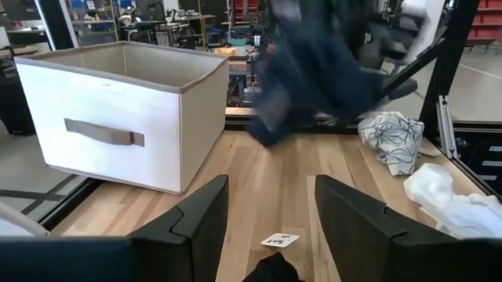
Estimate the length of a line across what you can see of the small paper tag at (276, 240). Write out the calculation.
True size ≈ 4.7 cm
Endpoints: (263, 240), (296, 240)
Apparent size = 296 - 263 = 33 px
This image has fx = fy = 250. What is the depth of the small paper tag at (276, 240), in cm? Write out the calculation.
Depth = focal length × true size / apparent size = 250 × 4.7 / 33 = 35.6 cm
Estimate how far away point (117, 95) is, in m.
0.39
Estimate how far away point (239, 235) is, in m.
0.39
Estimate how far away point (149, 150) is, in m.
0.43
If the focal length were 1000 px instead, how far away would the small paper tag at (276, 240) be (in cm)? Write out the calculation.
Depth = focal length × true size / apparent size = 1000 × 4.7 / 33 = 142.4 cm
